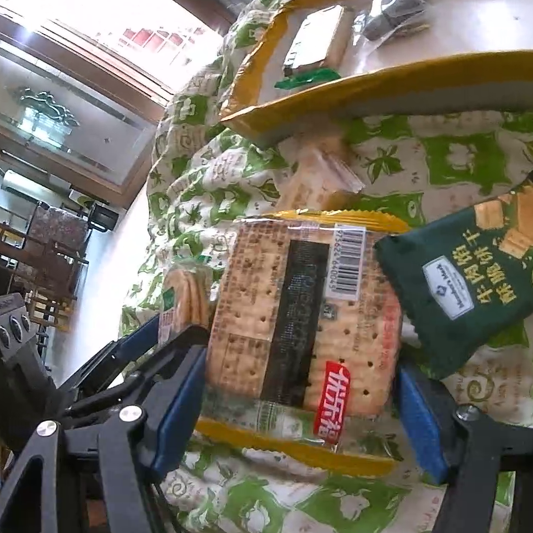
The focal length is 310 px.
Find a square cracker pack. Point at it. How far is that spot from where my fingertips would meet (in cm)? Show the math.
Where the fingertips would meet: pixel (301, 353), depth: about 12.9 cm
Square cracker pack: pixel (308, 298), depth: about 10.8 cm
Forward = object depth - fingertip depth = 10.8 - 12.9 = -2.1 cm
Right of the fingertips: about 0.2 cm
Down from the fingertips: about -2.6 cm
Total distance = sqrt(forward^2 + right^2 + down^2) = sqrt((-2.1)^2 + 0.2^2 + (-2.6)^2) = 3.3 cm
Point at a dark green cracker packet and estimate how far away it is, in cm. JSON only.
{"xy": [467, 275], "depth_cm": 9.8}
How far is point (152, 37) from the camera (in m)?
2.80
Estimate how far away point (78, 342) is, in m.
2.03
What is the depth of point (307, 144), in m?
0.18
